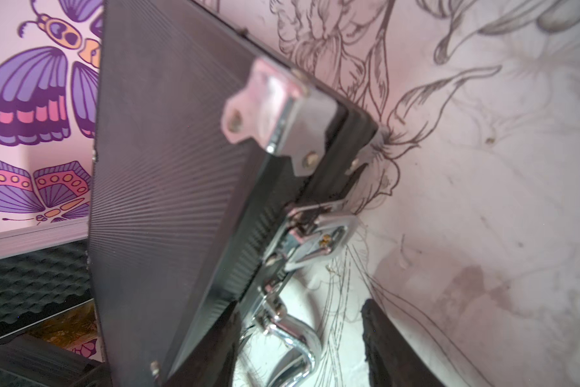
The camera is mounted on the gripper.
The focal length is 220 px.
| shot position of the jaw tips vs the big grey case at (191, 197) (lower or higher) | lower |
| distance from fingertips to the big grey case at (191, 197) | 7 cm |
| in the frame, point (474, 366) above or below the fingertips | below |
